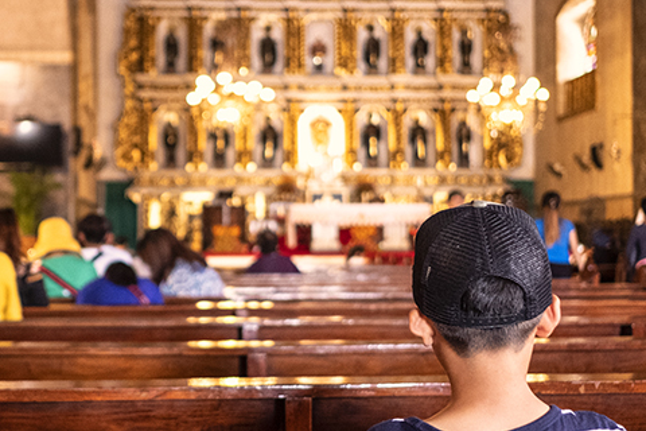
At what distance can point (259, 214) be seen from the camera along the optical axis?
1708 centimetres

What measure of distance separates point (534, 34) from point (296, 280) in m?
12.0

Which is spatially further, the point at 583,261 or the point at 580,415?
the point at 583,261

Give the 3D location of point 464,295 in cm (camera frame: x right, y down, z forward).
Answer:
(19, 11, 134)

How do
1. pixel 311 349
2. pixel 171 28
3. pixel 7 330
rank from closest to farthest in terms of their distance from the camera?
pixel 311 349 → pixel 7 330 → pixel 171 28

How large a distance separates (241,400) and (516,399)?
34.1 inches

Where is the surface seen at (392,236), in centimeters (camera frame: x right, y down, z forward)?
(112, 34, 1598)

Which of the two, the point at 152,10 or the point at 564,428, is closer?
the point at 564,428

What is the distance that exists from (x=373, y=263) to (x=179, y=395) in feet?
39.9

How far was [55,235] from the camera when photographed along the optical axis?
6.90 m

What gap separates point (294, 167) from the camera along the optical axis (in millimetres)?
17435

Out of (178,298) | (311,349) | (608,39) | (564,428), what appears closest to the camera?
(564,428)

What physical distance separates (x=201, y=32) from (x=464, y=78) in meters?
4.79

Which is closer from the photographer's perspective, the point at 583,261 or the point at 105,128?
the point at 583,261

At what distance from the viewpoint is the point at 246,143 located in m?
17.3

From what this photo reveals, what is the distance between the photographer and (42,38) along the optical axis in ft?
40.7

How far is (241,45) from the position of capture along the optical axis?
1737cm

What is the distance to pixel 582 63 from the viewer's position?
16.8 metres

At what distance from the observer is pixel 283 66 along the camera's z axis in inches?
701

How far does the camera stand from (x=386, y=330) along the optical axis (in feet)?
12.1

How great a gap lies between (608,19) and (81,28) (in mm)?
7799

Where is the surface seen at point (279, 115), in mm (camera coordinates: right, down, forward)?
(-802, -1820, 17665)

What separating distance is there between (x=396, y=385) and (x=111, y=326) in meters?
1.85
